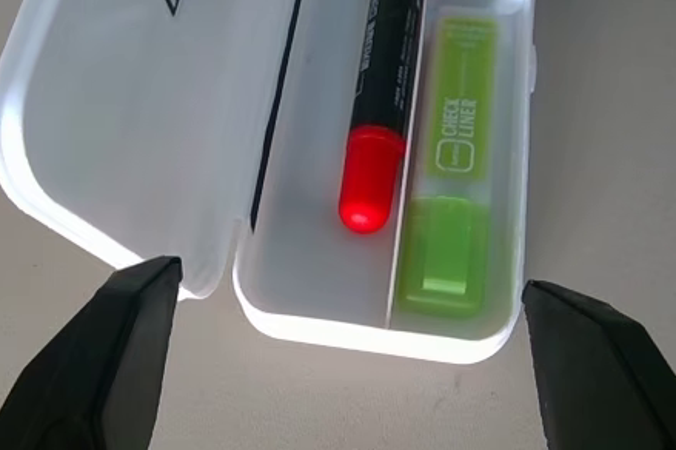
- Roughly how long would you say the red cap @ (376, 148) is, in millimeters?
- 34 millimeters
